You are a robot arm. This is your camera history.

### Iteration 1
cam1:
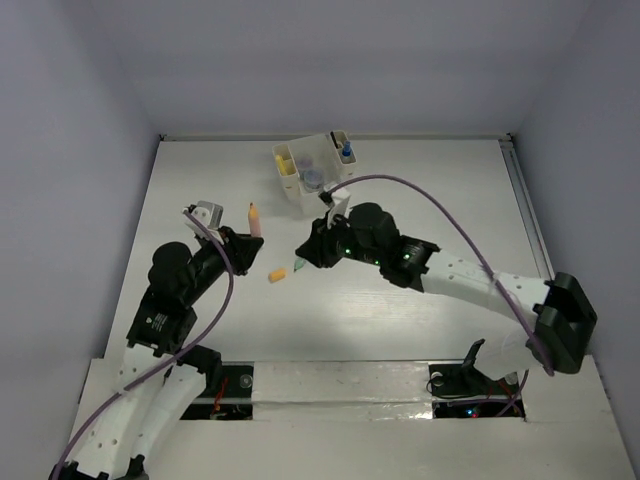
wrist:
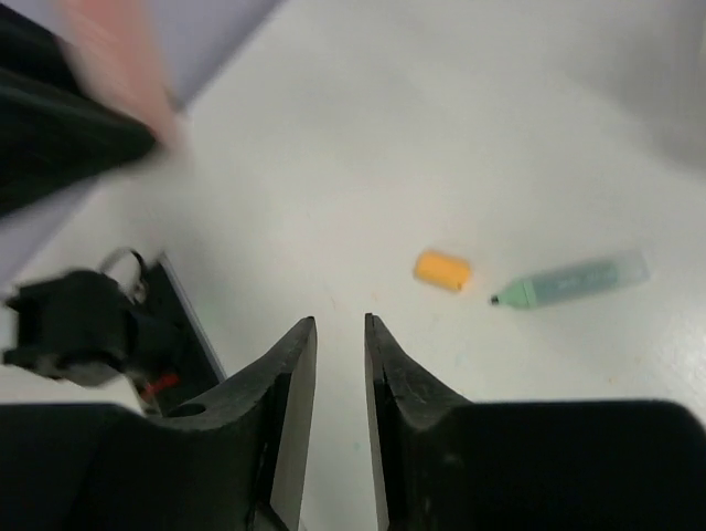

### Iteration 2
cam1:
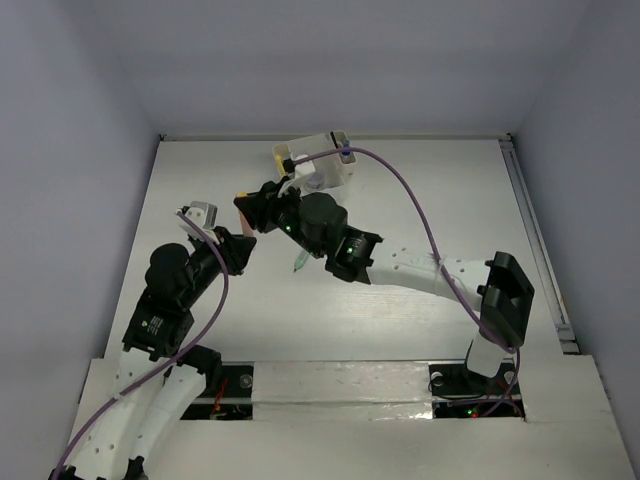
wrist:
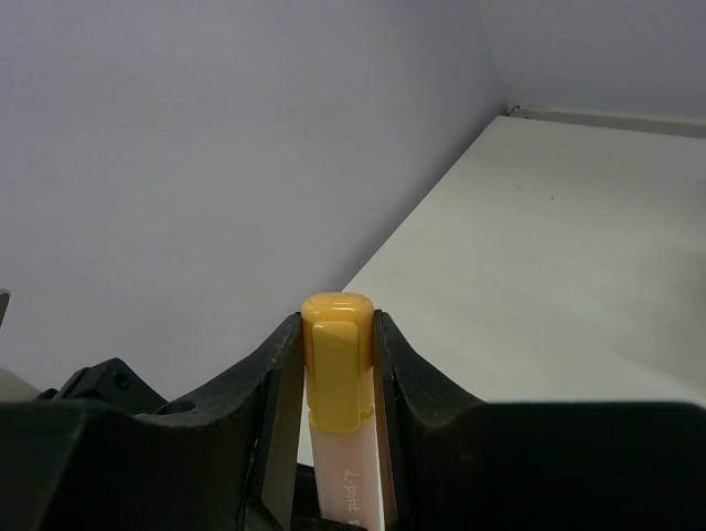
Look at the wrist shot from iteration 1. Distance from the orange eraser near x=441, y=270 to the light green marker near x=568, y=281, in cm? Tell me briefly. Looks like 9.1 centimetres.
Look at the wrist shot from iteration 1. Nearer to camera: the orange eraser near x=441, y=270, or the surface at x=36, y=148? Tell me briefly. The surface at x=36, y=148, it seems.
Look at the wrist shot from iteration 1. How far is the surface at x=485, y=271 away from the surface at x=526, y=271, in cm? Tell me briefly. 3.1 centimetres or so.
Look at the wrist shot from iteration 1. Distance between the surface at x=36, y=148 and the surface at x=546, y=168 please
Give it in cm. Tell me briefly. Approximately 33.0 centimetres.
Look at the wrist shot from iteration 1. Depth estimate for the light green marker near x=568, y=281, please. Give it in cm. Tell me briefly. Close to 30.5 centimetres.
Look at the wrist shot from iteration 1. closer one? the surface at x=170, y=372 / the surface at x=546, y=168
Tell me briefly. The surface at x=546, y=168, by the look of it.
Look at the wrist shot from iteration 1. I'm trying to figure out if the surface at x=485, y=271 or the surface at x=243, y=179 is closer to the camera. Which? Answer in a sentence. It looks like the surface at x=485, y=271 is nearer.
